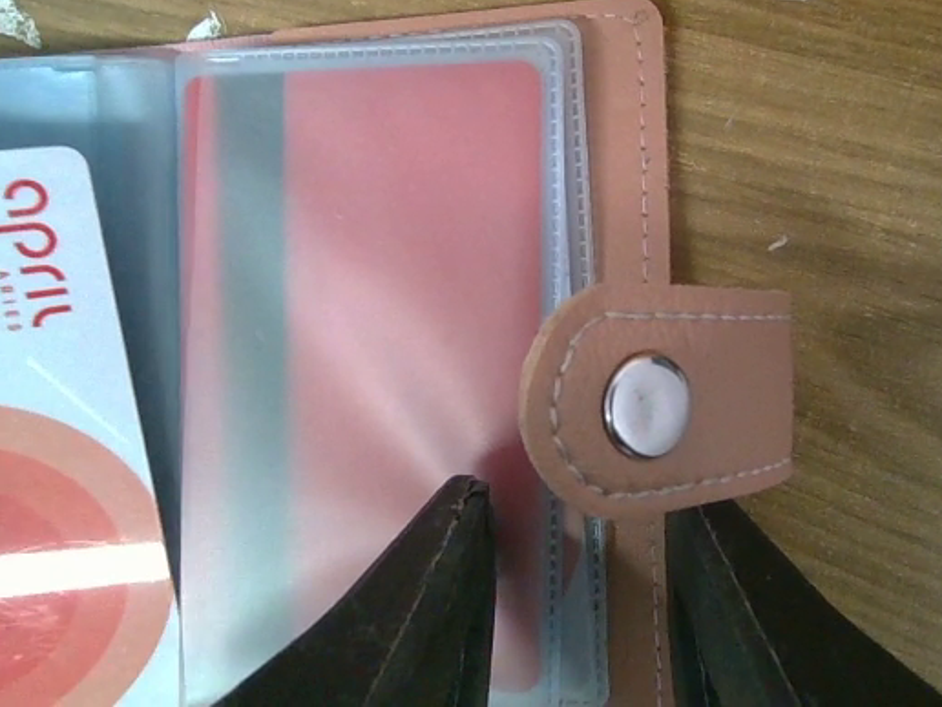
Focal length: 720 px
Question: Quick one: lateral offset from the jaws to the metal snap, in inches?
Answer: 0.2 inches right

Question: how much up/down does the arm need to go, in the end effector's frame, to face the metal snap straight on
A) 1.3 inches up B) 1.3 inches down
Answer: A

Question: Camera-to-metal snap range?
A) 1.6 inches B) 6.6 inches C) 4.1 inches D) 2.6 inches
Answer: D

